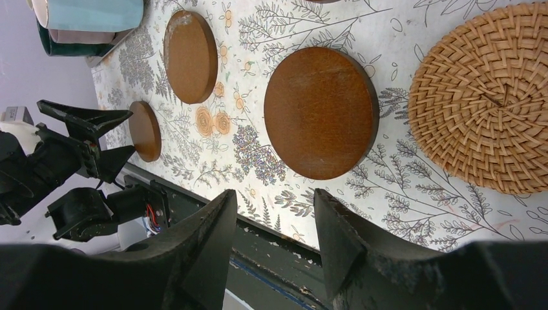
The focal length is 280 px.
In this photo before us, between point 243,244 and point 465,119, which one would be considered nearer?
point 465,119

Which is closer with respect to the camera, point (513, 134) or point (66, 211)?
point (513, 134)

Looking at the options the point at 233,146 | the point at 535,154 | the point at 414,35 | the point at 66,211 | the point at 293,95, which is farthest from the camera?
the point at 66,211

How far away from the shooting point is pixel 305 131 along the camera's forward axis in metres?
0.239

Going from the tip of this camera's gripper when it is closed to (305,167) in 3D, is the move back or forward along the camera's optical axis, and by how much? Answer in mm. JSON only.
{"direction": "forward", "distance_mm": 99}

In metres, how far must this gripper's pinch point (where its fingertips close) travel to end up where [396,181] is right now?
0.105

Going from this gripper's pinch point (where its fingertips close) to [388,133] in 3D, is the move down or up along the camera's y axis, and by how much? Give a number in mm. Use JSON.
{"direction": "up", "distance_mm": 36}

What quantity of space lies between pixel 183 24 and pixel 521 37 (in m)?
0.317

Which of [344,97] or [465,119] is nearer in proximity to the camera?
[465,119]

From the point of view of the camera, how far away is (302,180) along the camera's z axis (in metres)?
0.269

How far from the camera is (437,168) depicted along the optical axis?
0.184 metres

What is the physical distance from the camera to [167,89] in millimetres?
414

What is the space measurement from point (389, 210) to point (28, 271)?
0.218m

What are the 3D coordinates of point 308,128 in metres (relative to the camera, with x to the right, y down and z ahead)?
(0.027, -0.025, 0.236)

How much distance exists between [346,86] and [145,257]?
18.2 centimetres

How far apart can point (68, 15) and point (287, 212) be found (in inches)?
13.40

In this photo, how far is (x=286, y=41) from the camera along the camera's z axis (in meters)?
0.246

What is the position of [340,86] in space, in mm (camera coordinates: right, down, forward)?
(47, -53, 208)

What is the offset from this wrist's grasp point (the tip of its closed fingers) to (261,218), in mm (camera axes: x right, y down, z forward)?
(-17, 53, 179)

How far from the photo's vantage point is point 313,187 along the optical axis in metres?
0.262

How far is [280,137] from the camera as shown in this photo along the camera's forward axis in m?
0.261

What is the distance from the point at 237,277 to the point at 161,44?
13.70 inches

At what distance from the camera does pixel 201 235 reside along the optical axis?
0.085 metres

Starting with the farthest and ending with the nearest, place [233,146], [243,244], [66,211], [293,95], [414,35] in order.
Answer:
[66,211] > [243,244] > [233,146] > [293,95] > [414,35]

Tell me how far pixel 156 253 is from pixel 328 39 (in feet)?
0.668

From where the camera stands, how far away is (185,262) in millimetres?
69

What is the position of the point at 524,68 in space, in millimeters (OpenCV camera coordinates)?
(125, -46, 140)
